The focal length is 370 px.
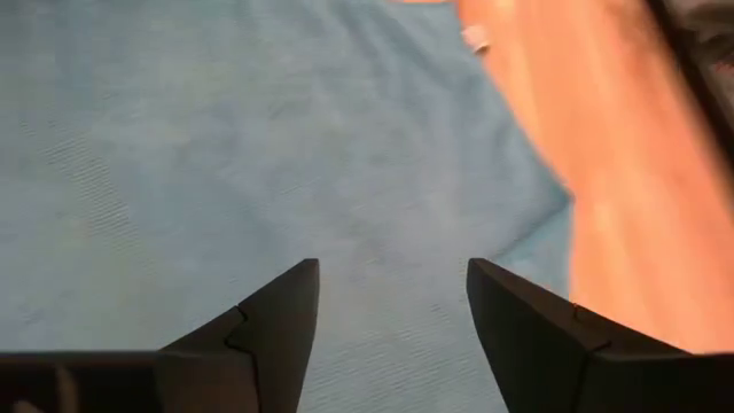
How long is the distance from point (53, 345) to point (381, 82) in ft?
0.704

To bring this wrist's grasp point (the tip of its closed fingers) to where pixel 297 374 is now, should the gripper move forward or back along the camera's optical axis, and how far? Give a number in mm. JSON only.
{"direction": "back", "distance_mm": 27}

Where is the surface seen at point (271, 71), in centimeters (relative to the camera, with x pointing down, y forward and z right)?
(-8.3, 22.5, -5.8)

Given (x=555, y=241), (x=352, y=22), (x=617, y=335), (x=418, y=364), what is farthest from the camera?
(x=352, y=22)

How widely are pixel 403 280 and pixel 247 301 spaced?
0.396 feet

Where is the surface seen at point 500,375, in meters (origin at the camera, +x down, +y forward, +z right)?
(0.039, 0.087, 0.032)

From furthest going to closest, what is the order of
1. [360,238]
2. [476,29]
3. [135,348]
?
1. [476,29]
2. [360,238]
3. [135,348]

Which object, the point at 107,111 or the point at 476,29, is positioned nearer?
the point at 107,111

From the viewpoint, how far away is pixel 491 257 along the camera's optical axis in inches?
8.17

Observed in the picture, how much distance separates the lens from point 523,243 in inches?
8.61

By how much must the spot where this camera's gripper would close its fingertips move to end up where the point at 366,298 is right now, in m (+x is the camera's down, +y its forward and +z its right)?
(0.025, 0.069, -0.011)

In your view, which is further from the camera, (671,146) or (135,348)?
(671,146)

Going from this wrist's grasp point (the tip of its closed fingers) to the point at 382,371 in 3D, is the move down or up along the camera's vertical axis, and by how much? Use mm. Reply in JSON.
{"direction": "down", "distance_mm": 54}

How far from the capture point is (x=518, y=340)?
0.257ft

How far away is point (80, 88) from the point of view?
0.610 feet

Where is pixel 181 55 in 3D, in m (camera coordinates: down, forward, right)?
(-0.088, 0.212, -0.106)

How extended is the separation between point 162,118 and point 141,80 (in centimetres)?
2.8

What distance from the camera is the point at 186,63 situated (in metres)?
0.210

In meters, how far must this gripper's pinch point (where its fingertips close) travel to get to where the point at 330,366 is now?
0.076

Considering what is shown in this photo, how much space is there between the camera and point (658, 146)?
30.0cm

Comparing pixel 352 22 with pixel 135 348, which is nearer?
pixel 135 348

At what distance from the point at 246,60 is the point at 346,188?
0.337 feet

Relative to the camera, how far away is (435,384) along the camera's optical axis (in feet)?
0.553

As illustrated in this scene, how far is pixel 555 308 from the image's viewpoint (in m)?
0.073

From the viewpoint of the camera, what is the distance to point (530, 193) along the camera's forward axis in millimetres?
238

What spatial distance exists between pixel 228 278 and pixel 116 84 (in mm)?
122

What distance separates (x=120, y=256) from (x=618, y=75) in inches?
15.65
